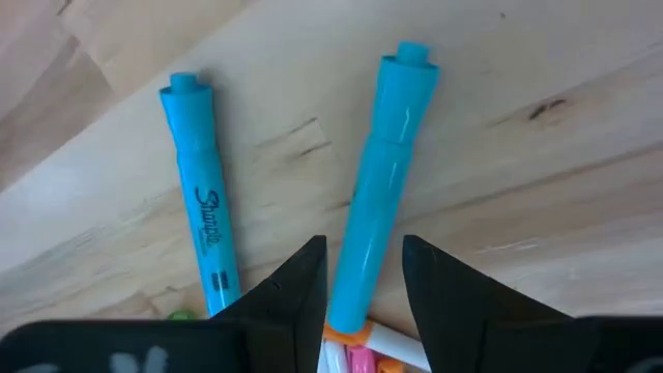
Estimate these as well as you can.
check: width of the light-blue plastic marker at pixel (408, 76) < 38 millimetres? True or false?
True.
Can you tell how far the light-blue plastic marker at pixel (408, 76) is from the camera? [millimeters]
97 millimetres.
